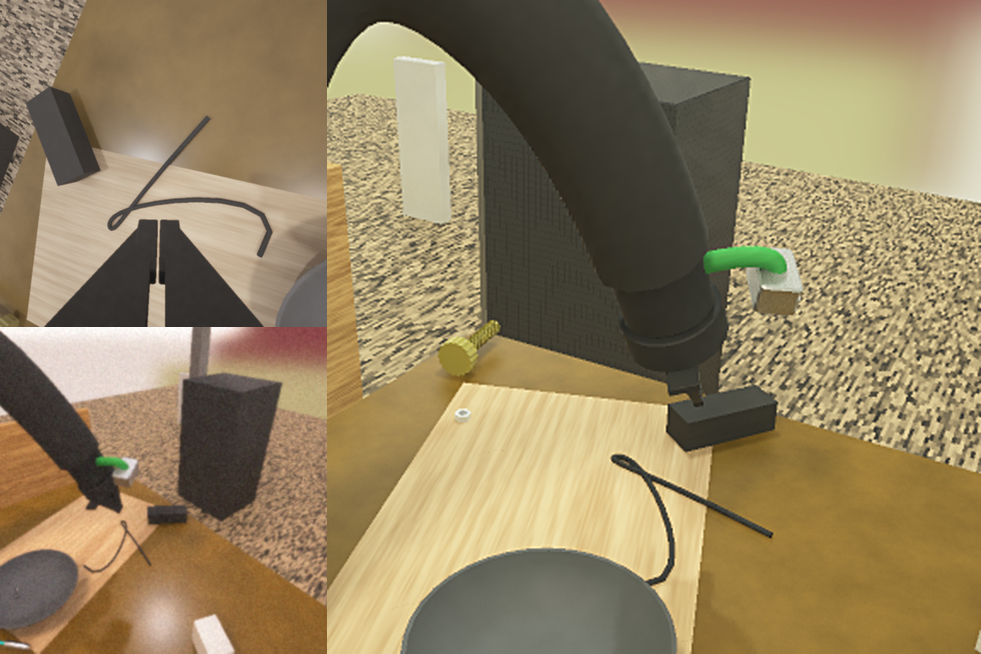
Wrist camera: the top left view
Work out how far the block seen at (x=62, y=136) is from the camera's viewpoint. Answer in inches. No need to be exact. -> Around 9 in.
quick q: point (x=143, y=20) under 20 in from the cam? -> yes
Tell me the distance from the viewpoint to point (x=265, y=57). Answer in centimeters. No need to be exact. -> Approximately 19 cm.
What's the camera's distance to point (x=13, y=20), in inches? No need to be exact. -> Approximately 54 in.
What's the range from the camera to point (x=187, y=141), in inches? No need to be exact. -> Looks like 8 in.
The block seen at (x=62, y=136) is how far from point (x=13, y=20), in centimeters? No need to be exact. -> I'd say 172 cm.
